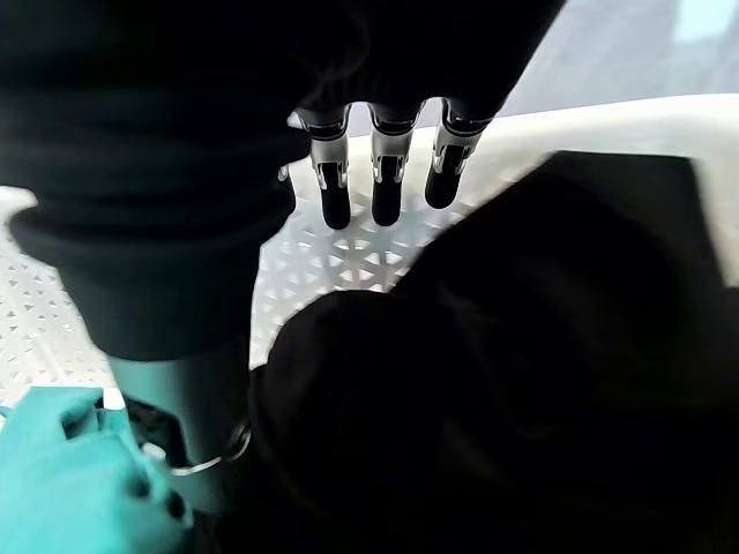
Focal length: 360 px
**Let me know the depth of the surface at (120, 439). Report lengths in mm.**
111mm

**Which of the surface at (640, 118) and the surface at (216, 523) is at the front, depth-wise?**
the surface at (216, 523)

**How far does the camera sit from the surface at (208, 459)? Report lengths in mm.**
83mm

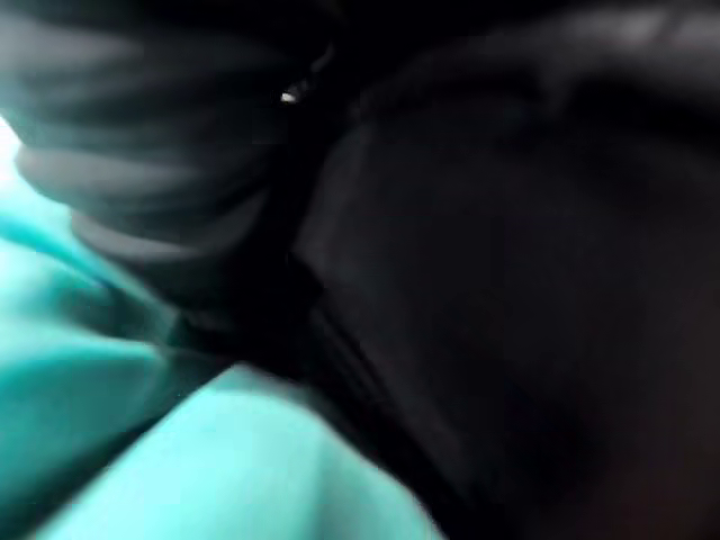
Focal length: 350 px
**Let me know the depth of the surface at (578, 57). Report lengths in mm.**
88mm

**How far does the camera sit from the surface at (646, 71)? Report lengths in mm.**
80mm

